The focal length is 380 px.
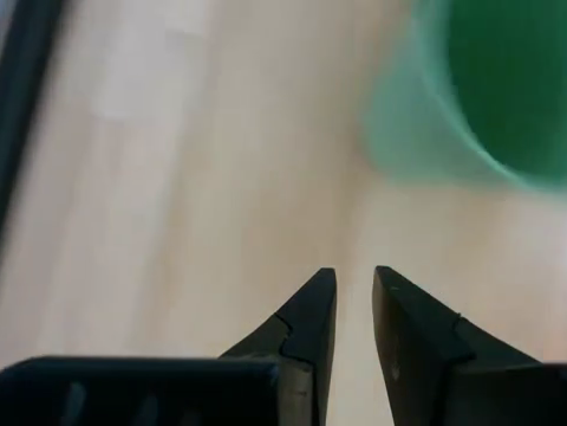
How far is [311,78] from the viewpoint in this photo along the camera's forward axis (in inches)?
9.19

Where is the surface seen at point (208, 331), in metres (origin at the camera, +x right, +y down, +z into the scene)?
(-0.042, 0.068, 0.223)

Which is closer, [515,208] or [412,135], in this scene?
[412,135]

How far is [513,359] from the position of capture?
5.4cm

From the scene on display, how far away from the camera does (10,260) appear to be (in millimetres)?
252

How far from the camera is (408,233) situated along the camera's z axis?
9.27 inches

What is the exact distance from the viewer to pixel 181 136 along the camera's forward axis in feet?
0.757

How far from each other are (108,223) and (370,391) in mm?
193

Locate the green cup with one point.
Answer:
(542, 82)

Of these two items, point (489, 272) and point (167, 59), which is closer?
point (167, 59)

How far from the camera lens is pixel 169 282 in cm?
22.4

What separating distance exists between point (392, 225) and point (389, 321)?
0.523 feet

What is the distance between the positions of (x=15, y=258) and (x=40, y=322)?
4.3cm

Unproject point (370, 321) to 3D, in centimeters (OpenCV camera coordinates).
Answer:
(5.4, 6.7, 23.2)

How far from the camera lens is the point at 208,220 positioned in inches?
8.91

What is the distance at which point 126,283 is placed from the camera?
0.760ft

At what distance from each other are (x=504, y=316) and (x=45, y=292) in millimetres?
323
